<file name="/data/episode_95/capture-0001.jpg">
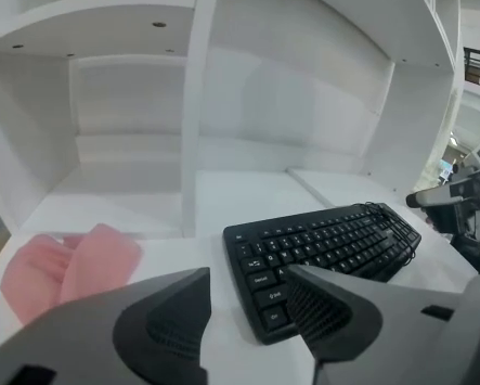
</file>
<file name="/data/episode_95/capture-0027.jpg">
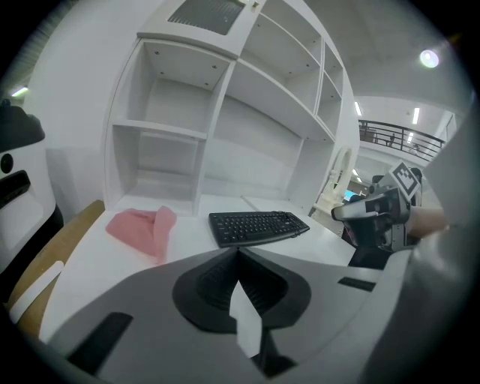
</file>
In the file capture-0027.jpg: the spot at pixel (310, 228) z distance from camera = 50 centimetres.
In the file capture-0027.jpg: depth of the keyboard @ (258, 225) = 37 centimetres.
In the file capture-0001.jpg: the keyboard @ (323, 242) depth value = 21 centimetres.
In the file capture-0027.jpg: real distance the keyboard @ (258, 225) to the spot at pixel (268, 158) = 47 centimetres.
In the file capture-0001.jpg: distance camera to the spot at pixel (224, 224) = 25 centimetres.
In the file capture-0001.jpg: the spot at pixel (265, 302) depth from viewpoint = 14 centimetres.
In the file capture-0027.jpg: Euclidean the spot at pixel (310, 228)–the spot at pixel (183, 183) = 67 centimetres.
